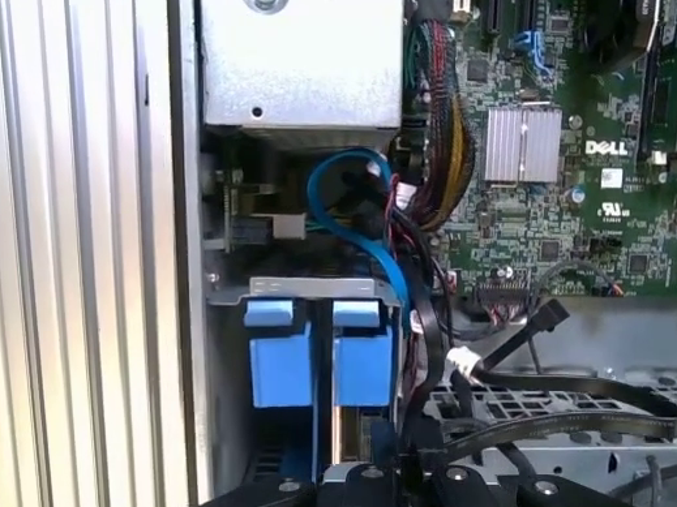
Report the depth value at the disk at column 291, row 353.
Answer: 0.18 meters
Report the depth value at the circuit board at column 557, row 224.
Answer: 0.31 meters
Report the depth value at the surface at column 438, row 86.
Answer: 0.23 meters
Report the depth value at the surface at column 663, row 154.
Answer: 0.29 meters
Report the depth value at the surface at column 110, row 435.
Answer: 0.35 meters
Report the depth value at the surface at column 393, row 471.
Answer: 0.12 meters
